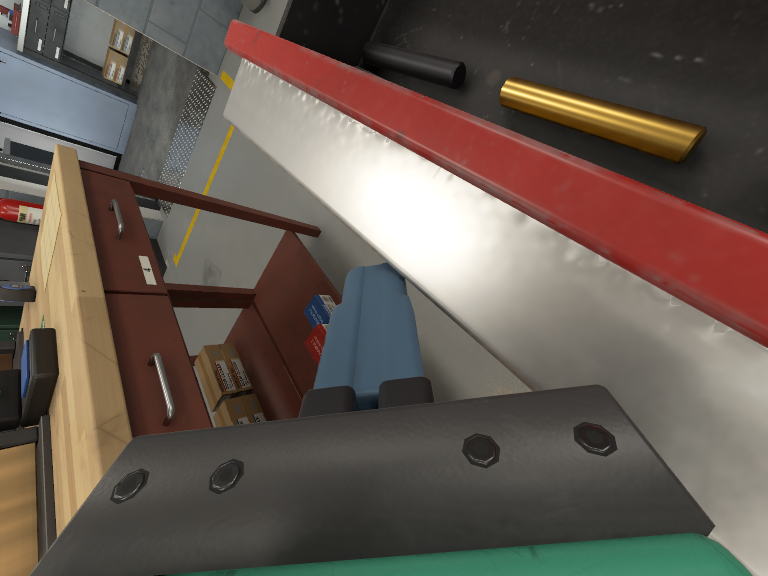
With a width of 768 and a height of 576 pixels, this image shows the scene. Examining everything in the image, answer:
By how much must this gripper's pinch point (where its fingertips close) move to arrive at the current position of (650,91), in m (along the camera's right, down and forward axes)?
(0.107, -0.077, 0.006)

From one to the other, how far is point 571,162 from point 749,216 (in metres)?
0.089

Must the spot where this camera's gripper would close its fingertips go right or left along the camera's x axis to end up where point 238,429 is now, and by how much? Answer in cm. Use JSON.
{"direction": "left", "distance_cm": 2.1}

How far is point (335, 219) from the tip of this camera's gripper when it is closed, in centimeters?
141.7

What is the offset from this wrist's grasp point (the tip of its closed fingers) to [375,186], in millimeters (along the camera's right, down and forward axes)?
(-1, -34, -10)

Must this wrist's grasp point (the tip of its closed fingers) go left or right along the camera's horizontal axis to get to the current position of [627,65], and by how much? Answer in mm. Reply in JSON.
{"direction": "right", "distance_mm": 102}

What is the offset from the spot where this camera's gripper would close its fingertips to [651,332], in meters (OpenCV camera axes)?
(0.055, 0.010, -0.057)

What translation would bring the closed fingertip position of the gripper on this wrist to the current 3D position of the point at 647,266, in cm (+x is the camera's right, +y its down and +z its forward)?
(5.4, -0.3, -5.8)

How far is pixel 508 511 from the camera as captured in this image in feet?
0.118

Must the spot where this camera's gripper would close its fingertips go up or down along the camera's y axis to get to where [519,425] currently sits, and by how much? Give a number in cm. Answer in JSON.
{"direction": "down", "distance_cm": 2.0}

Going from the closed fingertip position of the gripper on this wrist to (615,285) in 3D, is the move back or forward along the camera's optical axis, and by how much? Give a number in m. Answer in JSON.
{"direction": "back", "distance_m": 0.053}

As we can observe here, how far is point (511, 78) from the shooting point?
0.150 metres

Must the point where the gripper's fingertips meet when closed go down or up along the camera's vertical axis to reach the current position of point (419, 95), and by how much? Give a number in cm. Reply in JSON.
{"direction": "up", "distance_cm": 5.9}

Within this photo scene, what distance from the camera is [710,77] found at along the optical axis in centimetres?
11.7

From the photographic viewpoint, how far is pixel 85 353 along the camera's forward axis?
491 mm

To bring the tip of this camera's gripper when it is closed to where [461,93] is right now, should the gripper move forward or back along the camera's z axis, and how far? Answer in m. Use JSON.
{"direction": "forward", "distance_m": 0.057}

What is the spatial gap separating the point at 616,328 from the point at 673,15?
0.142 m

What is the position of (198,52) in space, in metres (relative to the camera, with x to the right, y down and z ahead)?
(-1.280, -1.625, 2.222)

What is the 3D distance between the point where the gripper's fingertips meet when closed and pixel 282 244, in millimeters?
1441
